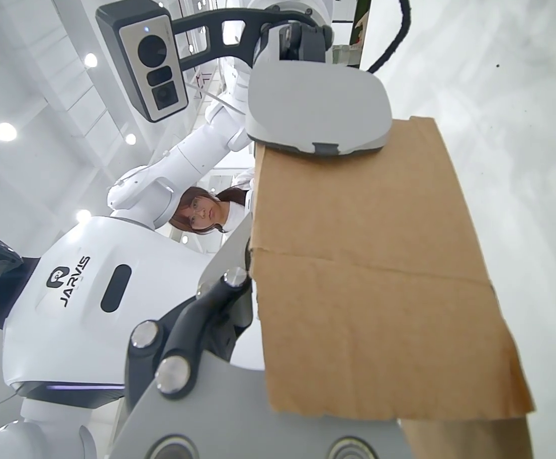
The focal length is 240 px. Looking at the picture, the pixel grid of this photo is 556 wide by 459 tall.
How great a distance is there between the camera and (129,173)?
49.6 cm

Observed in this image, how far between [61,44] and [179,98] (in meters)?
4.697

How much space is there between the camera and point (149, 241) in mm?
398

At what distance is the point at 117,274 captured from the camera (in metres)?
0.348

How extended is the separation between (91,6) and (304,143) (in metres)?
5.011

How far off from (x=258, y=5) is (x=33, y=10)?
4.638 m

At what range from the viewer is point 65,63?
2.957m

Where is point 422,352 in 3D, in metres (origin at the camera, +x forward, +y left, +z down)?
(0.061, -0.037, 0.031)

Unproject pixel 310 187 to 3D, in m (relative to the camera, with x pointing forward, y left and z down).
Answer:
(0.080, -0.011, -0.014)

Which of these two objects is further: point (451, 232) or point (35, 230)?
point (35, 230)

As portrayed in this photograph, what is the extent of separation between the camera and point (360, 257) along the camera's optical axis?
71 millimetres

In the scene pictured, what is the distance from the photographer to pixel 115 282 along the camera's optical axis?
34.2cm

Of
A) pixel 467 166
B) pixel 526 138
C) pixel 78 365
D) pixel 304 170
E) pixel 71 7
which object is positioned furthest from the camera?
pixel 71 7

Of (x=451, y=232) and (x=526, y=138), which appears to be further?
(x=526, y=138)

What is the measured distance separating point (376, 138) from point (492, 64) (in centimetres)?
22.4

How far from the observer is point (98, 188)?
381.2 cm

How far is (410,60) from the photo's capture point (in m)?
0.314

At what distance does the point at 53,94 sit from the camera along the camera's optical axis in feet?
9.581

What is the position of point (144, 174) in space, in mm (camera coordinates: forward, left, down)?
(482, 275, -113)

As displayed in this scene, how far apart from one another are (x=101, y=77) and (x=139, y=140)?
113.2cm

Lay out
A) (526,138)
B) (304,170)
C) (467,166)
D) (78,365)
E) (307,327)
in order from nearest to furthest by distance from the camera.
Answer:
(307,327) → (304,170) → (526,138) → (467,166) → (78,365)

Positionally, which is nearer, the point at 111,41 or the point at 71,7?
the point at 111,41

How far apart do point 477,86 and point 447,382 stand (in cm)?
27.9
